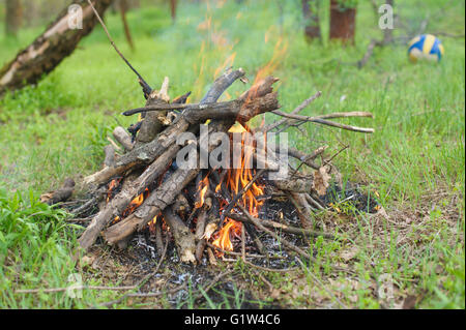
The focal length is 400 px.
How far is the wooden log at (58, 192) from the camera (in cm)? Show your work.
Endpoints: (42, 201), (74, 180)
Physical span ≈ 32.3 cm
Span in the image = √((74 − 42)² + (201 − 180)²) = 38 px
Distance = focal length × physical span ÷ span in the image = 400 × 32.3 ÷ 38 = 340.0 cm
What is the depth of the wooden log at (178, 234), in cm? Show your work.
Endpoints: (170, 207), (192, 263)
Physical span ≈ 41.3 cm
Span in the image = √((192 − 170)² + (263 − 207)²) = 60 px
Distance = focal length × physical span ÷ span in the image = 400 × 41.3 ÷ 60 = 275.3 cm
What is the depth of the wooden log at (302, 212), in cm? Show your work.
Endpoints: (296, 192), (311, 229)
Physical span ≈ 28.9 cm
Span in the image = √((311 − 296)² + (229 − 192)²) = 40 px
Distance = focal length × physical span ÷ span in the image = 400 × 28.9 ÷ 40 = 289.0 cm
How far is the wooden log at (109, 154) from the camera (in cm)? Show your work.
Endpoints: (110, 144), (108, 165)
Physical span ≈ 19.5 cm
Span in the image = √((110 − 108)² + (165 − 144)²) = 21 px
Distance = focal length × physical span ÷ span in the image = 400 × 19.5 ÷ 21 = 371.4 cm
